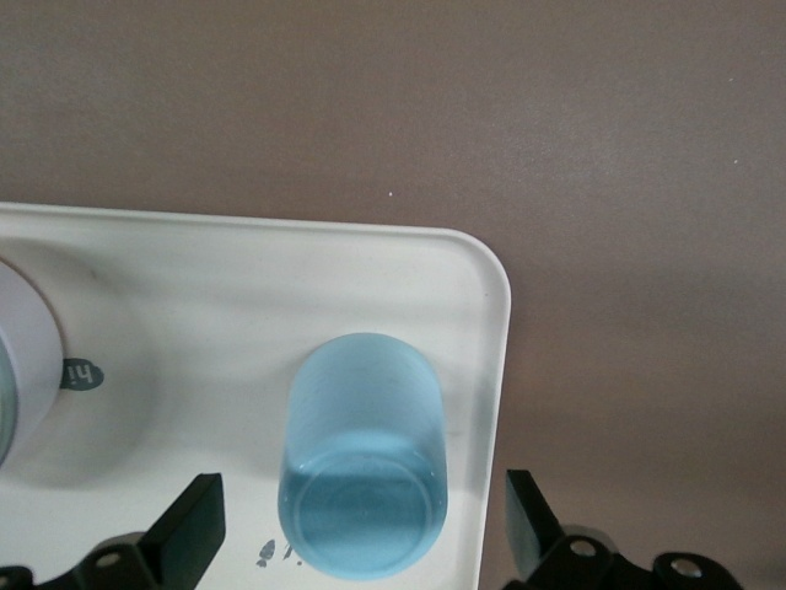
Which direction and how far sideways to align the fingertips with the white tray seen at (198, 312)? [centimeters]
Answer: left by 8.1
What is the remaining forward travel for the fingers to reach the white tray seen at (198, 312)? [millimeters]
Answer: 59
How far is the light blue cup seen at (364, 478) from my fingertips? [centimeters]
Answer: 2.3
